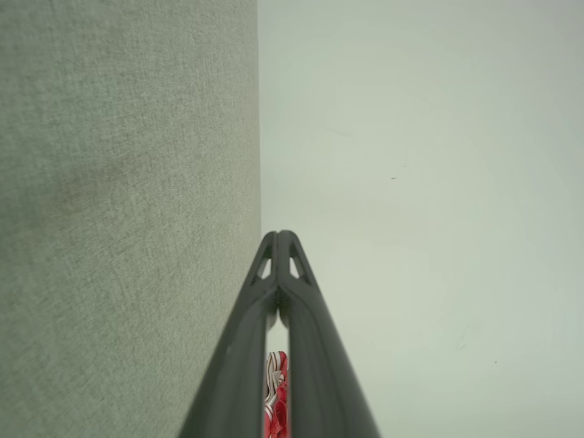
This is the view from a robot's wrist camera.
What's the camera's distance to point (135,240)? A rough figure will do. About 6 inches from the camera.
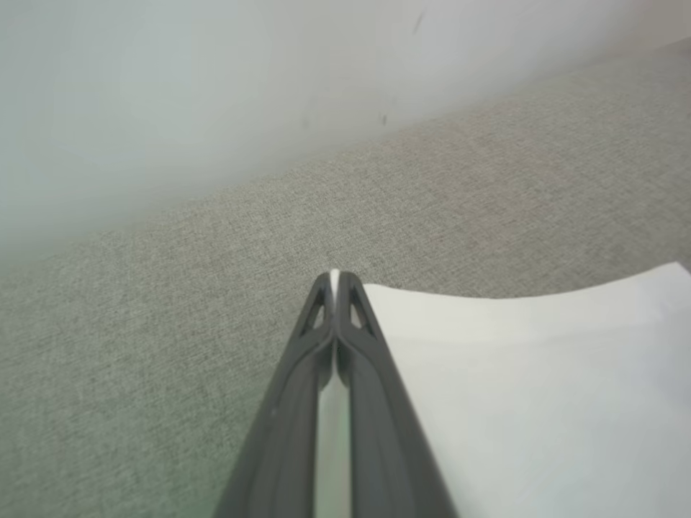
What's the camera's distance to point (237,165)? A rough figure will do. About 12 inches from the camera.
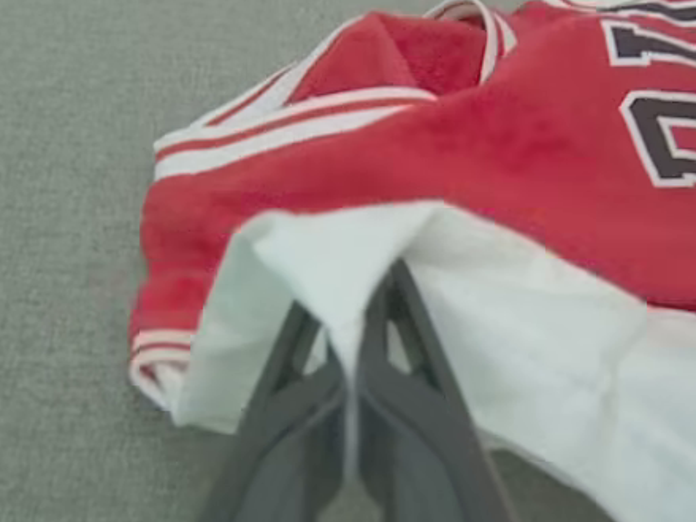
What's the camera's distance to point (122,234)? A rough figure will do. About 8 inches from the camera.
